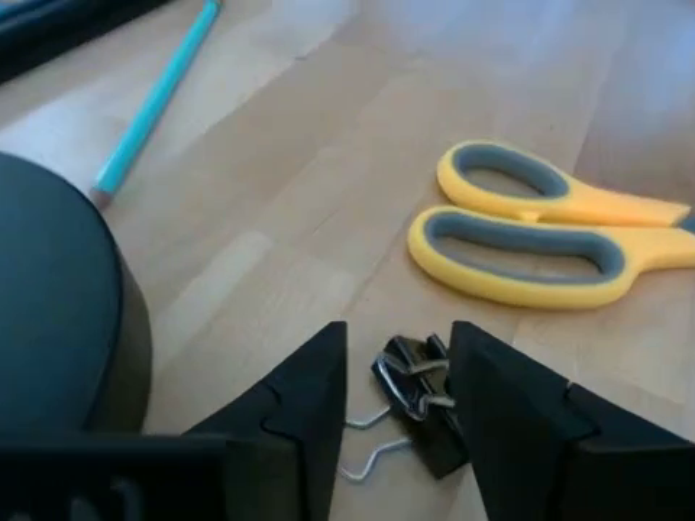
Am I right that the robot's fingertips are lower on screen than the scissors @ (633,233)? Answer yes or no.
Yes.
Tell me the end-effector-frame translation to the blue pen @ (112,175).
Move 9.5cm left, 2.8cm up and 7.4cm forward.
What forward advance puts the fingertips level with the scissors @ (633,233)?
5.8cm from the fingertips.
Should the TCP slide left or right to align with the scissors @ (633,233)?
Right, judging by the image.
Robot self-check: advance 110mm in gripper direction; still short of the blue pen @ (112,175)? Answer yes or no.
no
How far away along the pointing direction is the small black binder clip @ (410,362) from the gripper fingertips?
1.4cm.
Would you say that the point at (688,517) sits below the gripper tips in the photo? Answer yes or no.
Yes.
